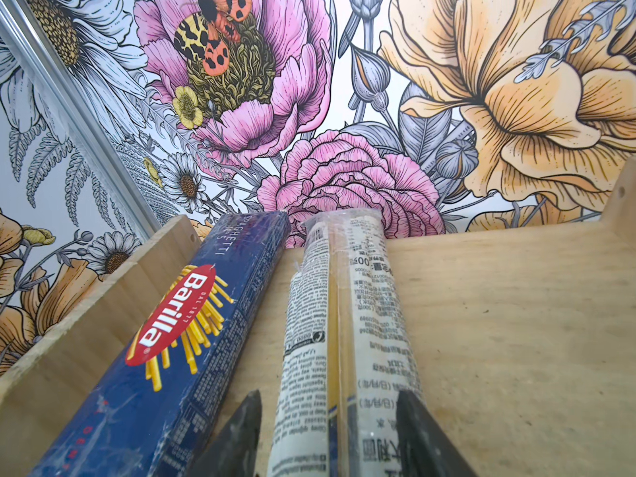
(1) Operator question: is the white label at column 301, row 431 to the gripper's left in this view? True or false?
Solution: true
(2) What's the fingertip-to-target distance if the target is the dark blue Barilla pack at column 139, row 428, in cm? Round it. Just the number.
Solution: 9
